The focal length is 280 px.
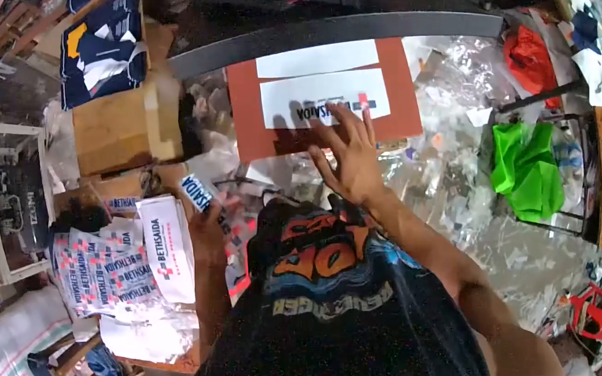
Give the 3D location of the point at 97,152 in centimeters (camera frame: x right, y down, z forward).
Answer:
(-75.6, -13.9, 84.2)

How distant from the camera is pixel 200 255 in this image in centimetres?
44.7

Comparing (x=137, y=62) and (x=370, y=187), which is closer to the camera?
(x=370, y=187)

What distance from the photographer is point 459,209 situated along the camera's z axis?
136.3 centimetres

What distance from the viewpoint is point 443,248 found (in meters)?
0.402

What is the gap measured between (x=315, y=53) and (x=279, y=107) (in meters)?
0.141

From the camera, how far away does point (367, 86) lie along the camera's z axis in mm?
546

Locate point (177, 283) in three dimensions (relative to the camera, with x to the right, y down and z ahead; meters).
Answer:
(-0.309, 0.240, 0.631)

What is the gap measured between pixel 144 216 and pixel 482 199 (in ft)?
5.202

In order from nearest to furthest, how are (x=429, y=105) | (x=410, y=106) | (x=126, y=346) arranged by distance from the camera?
1. (x=410, y=106)
2. (x=126, y=346)
3. (x=429, y=105)

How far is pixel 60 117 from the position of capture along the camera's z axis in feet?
4.663

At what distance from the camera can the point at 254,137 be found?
0.564 m

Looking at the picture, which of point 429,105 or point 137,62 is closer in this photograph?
point 137,62

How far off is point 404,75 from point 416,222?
31.7cm

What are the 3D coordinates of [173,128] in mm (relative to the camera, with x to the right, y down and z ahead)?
(-591, -281, 1192)

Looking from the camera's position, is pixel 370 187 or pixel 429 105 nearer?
pixel 370 187

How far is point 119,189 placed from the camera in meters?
0.686

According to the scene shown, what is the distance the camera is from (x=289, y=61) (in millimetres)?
544

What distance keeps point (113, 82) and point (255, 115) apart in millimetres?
623

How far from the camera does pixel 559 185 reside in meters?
1.189

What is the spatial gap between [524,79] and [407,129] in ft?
3.748

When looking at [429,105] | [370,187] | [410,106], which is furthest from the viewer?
[429,105]

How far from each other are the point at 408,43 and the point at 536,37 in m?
0.781
